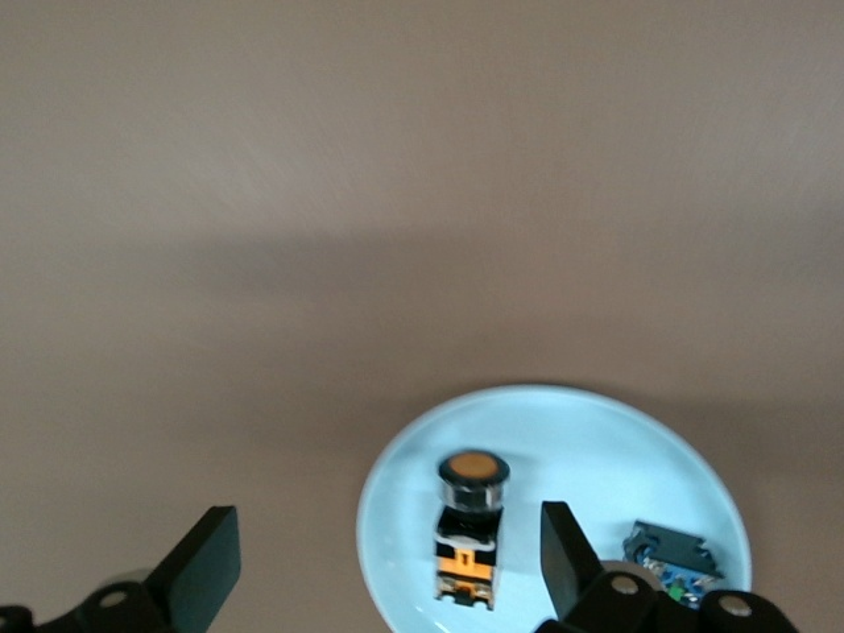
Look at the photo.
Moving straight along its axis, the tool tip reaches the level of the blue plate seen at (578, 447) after 0.077 metres.
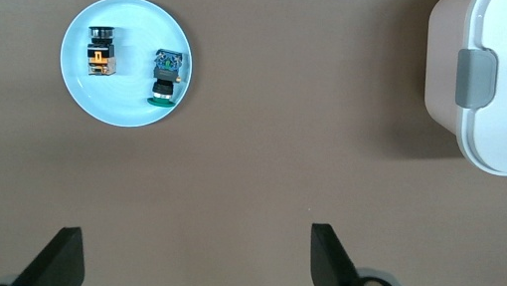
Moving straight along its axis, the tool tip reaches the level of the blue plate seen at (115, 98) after 0.401 metres.
